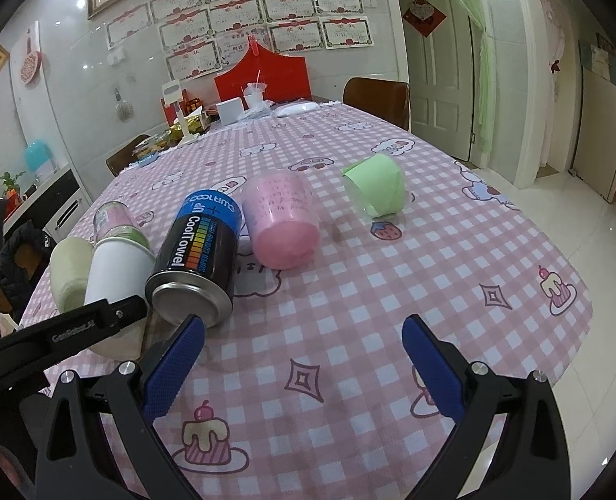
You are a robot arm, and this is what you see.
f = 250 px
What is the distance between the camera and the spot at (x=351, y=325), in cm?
16.3
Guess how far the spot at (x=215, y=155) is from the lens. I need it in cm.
50.8
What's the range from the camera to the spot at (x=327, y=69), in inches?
42.0
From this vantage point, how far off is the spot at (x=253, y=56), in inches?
31.3
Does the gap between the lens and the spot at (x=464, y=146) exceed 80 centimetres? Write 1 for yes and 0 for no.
1
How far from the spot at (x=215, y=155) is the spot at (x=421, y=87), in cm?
214.7
